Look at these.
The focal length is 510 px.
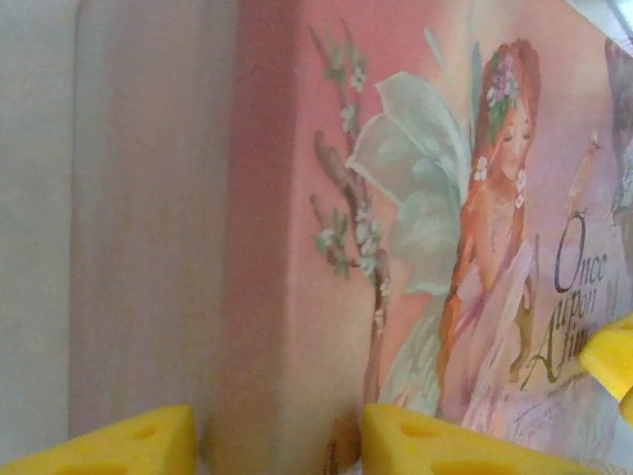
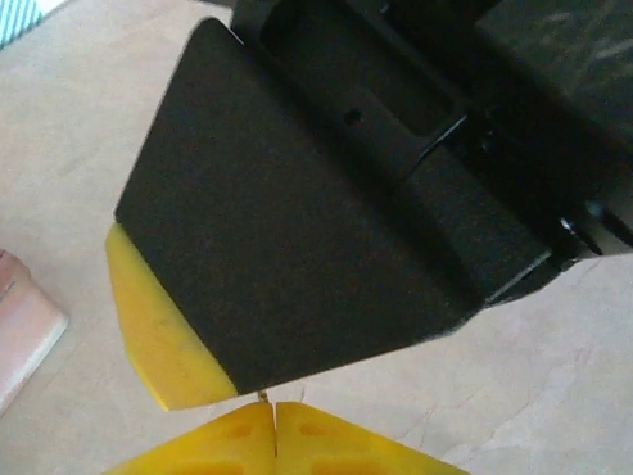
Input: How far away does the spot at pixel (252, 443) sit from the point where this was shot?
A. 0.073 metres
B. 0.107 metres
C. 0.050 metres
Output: A. 0.073 metres
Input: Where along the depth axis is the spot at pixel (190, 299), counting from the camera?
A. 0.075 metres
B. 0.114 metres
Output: A. 0.075 metres
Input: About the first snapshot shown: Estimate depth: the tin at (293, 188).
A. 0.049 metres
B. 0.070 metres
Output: B. 0.070 metres
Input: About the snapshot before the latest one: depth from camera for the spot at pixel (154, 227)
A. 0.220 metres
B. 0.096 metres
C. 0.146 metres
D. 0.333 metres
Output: B. 0.096 metres
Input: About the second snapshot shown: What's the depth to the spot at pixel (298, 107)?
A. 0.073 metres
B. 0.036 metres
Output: A. 0.073 metres
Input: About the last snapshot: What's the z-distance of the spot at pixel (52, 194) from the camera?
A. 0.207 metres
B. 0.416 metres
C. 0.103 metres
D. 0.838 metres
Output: B. 0.416 metres
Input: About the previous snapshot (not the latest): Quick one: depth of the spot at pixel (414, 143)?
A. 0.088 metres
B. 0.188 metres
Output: A. 0.088 metres
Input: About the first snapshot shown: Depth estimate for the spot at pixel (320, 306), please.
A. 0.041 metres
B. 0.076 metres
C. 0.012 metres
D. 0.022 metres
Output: B. 0.076 metres
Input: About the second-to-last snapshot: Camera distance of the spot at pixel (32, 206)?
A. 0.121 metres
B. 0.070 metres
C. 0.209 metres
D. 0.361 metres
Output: A. 0.121 metres
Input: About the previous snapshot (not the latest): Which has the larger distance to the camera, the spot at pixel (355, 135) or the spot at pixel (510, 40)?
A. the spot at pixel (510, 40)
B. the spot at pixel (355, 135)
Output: A. the spot at pixel (510, 40)
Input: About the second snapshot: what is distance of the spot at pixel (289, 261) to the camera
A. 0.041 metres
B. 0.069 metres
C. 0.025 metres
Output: B. 0.069 metres
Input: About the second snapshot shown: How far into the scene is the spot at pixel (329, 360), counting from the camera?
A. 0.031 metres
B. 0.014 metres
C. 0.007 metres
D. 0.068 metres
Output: D. 0.068 metres
